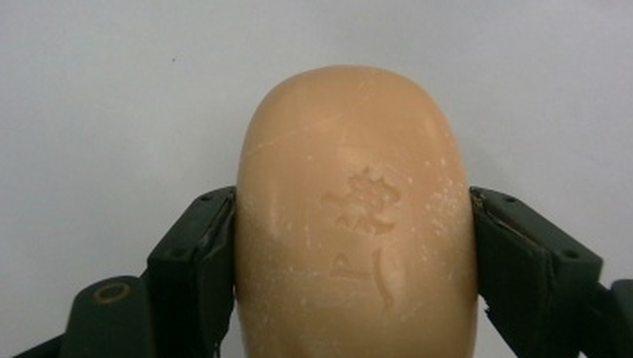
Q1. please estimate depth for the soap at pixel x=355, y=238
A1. ~0.076 m

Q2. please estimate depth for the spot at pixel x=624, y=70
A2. ~0.187 m

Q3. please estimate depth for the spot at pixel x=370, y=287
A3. ~0.073 m

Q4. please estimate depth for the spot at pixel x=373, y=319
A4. ~0.072 m

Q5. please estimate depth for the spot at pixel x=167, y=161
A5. ~0.173 m

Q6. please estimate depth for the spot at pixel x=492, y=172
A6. ~0.173 m

